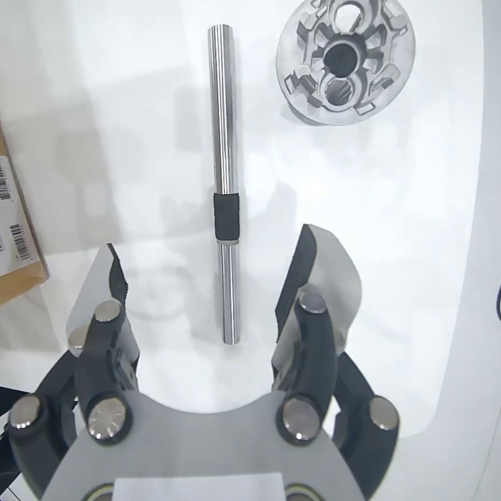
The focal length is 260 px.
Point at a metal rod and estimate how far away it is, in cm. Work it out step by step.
Position in the image: (225, 160)
Edges: (220, 25), (231, 344)
Apparent size = √((231 - 220)² + (344 - 25)²) = 319 px
Physical size ≈ 22.7 cm
Depth = focal length × physical size / apparent size = 260 × 22.7 / 319 = 18.5 cm
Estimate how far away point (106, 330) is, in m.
0.076
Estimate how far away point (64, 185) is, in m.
0.228
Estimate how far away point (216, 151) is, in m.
0.178
